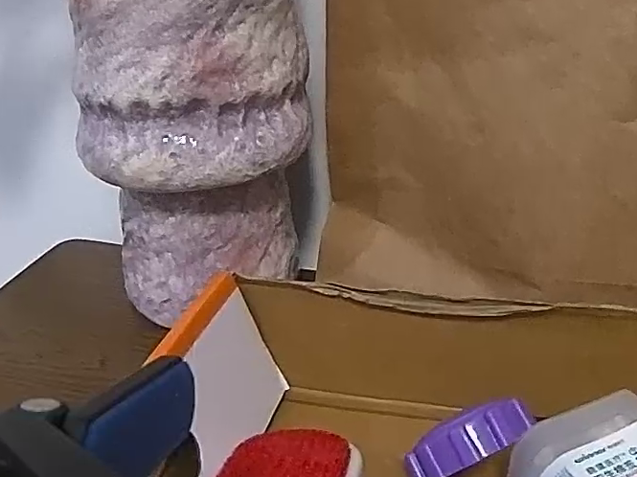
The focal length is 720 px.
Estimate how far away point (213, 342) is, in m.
0.282
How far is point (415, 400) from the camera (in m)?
0.326
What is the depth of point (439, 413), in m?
0.323
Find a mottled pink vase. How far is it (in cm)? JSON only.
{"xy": [189, 112], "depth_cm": 32.6}
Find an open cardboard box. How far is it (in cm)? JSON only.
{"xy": [553, 347], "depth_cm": 30.4}
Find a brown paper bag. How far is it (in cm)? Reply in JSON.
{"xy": [514, 83], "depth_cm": 34.2}
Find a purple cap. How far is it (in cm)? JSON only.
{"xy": [471, 433], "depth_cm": 25.4}
